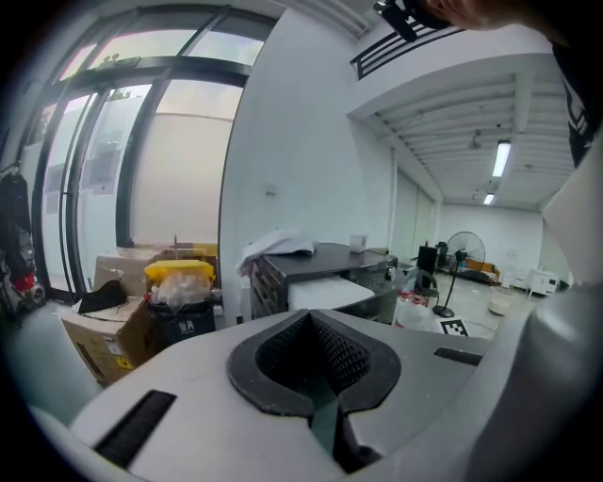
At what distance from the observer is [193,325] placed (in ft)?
2.01

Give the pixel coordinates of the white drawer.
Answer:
[324, 292]

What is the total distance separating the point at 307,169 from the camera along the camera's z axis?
4.088 ft

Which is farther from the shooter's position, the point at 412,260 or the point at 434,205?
the point at 434,205

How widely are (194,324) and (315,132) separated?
1.81 meters

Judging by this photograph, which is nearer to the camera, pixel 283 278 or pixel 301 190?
pixel 283 278

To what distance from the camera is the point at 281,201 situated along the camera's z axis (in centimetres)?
117.4

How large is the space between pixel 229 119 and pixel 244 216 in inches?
42.51

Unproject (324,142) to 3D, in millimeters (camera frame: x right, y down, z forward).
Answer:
(196, -996, 1284)

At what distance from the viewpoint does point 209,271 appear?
76.2cm

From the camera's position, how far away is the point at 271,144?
1.04 m

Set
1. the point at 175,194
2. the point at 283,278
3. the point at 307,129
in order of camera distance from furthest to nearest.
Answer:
the point at 307,129, the point at 175,194, the point at 283,278

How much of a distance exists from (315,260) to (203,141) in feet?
4.93

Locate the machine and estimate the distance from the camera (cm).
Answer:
(317, 263), 44.6 cm

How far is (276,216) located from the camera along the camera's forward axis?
3.846 ft

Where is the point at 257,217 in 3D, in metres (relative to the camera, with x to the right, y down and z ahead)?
(-0.379, -0.177, 1.097)

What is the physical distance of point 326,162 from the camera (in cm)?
133.3

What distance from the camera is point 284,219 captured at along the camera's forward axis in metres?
1.21

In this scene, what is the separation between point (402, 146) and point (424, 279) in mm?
2465
